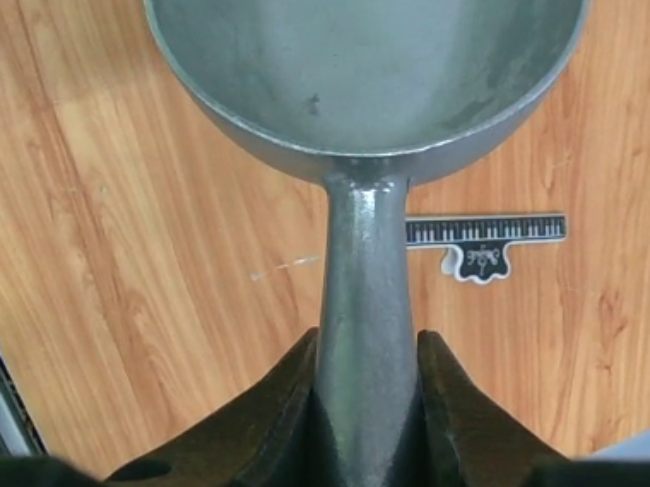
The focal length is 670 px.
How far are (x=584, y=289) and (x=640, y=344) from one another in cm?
10.6

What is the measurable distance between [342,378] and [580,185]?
416 mm

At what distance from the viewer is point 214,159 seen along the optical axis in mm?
380

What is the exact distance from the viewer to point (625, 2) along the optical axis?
0.422m

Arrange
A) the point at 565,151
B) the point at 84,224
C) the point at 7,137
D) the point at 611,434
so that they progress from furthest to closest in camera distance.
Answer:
the point at 611,434 → the point at 565,151 → the point at 84,224 → the point at 7,137

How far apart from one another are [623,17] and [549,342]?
0.833 feet

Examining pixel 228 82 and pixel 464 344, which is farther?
pixel 464 344

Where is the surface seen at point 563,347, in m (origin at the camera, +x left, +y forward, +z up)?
(-0.199, 0.534, -0.087)

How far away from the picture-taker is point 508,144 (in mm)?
437

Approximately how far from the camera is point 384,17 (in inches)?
6.05

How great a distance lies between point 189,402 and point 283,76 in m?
0.329

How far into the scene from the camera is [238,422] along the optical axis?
0.308 ft

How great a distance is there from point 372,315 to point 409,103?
61mm

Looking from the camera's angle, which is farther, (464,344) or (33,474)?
(464,344)

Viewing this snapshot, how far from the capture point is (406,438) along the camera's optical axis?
100 millimetres

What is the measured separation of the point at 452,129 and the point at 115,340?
1.028ft

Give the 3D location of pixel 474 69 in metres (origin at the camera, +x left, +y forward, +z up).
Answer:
(-0.034, 0.146, 0.039)

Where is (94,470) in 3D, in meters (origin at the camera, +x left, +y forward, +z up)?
(0.144, 0.435, -0.144)

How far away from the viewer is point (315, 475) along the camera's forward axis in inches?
3.95

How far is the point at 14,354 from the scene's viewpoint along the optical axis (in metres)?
0.389

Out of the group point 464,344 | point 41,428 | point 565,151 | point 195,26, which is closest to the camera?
point 195,26

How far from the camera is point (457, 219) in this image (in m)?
0.441

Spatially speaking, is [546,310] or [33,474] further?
[546,310]
